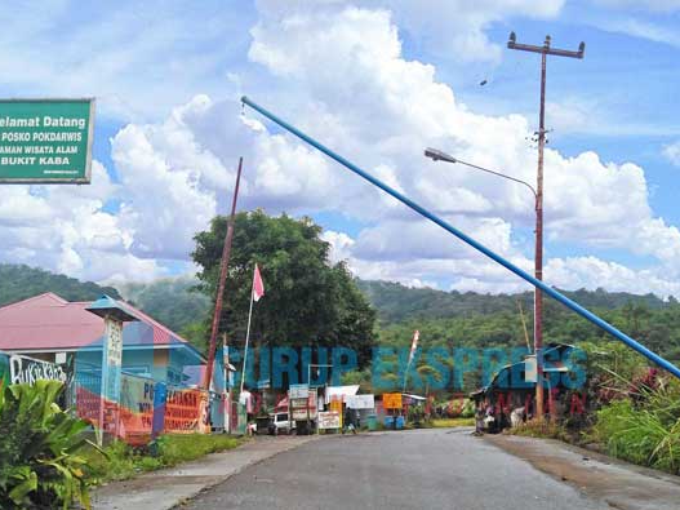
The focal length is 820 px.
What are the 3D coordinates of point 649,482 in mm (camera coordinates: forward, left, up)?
(10656, -4015, -2945)

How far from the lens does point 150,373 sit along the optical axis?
29926mm

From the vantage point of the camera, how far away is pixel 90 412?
43.2ft

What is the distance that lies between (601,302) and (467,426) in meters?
26.6

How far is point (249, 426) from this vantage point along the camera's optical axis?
3461 cm

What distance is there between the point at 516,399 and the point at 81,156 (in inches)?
982

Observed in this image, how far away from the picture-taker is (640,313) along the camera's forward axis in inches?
1373

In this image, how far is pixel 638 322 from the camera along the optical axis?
97.6 ft

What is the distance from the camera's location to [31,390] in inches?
268

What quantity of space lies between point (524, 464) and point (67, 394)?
7392mm

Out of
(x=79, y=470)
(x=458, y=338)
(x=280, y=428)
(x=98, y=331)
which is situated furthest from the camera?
(x=458, y=338)

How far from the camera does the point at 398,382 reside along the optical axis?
70.1m

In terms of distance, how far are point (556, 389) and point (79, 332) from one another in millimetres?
15336

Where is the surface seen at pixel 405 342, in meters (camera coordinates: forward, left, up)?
(63.99, -5.13, -6.84)

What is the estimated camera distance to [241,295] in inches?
1519

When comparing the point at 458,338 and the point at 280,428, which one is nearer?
the point at 280,428

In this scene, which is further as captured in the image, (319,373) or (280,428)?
(319,373)

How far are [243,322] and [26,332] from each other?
1400cm

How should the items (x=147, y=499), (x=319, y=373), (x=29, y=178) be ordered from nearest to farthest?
(x=147, y=499) < (x=29, y=178) < (x=319, y=373)

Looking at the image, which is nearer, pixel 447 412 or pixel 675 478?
pixel 675 478

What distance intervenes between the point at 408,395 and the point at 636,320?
30.7 m

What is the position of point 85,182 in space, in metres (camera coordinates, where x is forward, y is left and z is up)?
(10.50, 3.26, 0.93)

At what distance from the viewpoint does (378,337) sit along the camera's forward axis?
1909 inches
